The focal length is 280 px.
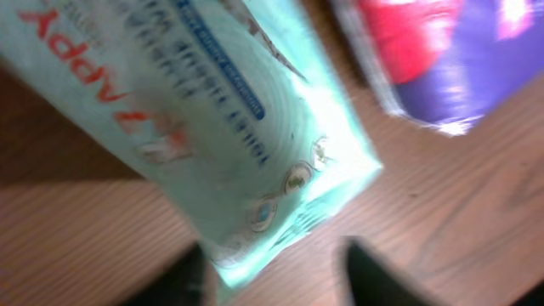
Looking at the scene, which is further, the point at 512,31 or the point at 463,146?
the point at 463,146

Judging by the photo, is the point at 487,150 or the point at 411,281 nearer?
the point at 487,150

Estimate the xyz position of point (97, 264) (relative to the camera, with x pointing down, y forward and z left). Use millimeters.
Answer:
(49, 120, 78)

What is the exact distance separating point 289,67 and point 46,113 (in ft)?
0.273

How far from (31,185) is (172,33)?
86mm

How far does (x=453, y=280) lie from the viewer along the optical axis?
22.5cm

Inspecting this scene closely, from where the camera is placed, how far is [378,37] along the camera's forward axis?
0.070 m

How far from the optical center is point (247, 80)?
0.073 meters

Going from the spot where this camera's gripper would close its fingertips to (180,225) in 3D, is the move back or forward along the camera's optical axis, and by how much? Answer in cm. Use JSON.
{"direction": "forward", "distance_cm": 3.0}

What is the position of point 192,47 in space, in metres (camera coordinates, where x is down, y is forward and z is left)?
(-0.025, 0.064, 0.019)

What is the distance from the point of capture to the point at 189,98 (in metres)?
0.068

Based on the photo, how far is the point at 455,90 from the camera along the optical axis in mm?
74

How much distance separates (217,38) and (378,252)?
0.166 m

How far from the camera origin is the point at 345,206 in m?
0.153

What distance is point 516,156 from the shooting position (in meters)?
0.187

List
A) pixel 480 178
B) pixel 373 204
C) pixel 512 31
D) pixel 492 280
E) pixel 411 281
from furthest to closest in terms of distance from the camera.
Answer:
pixel 492 280 > pixel 411 281 > pixel 480 178 > pixel 373 204 > pixel 512 31

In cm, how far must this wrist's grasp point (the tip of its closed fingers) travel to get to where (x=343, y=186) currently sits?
3.9

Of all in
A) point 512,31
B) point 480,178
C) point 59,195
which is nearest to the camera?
point 512,31

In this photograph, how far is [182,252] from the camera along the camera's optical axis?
131mm

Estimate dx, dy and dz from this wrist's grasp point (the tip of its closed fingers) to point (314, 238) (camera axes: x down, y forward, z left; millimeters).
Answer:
(14, 60, -23)

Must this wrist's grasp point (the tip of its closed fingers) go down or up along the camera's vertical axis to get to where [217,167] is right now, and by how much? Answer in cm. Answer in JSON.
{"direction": "up", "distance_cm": 3.0}

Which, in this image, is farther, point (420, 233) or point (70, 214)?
point (420, 233)

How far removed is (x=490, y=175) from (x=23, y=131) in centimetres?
25.1

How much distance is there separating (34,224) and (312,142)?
0.363 ft

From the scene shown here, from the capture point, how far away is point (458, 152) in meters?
0.166

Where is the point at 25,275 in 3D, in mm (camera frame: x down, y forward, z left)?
(50, 112, 102)
